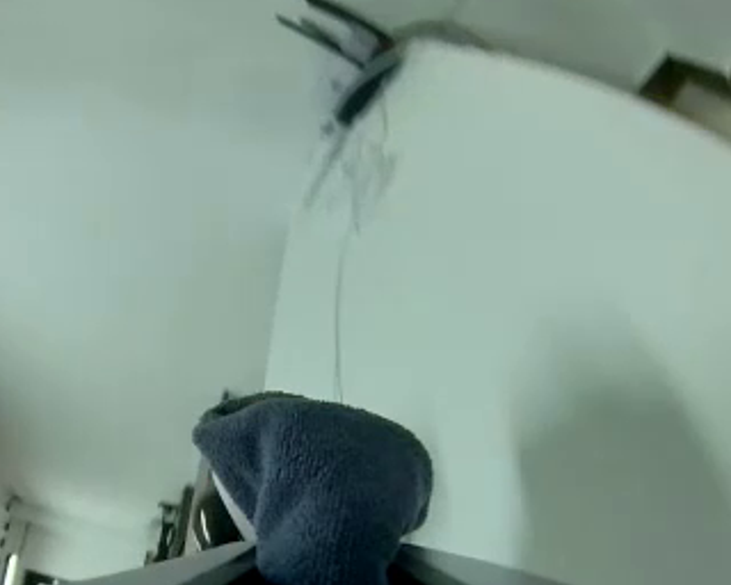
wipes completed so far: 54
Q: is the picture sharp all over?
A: no, it's fairly soft and blurry, especially toward the top.
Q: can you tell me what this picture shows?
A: a tilted close view of a fuzzy dark blue cloth at the gripper, against a big pale whitish-green surface with some dark smudges and a thin line on it.
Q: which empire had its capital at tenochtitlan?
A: the aztec empire
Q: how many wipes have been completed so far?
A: 54 wipes have been completed so far.
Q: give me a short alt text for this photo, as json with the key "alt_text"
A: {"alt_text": "a bunched dark blue cloth in front of a large pale surface with dark marks on it"}
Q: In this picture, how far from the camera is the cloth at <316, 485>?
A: 3.1 inches.
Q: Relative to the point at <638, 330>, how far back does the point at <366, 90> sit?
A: 20.5 inches.
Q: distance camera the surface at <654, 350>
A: 3.6 inches.
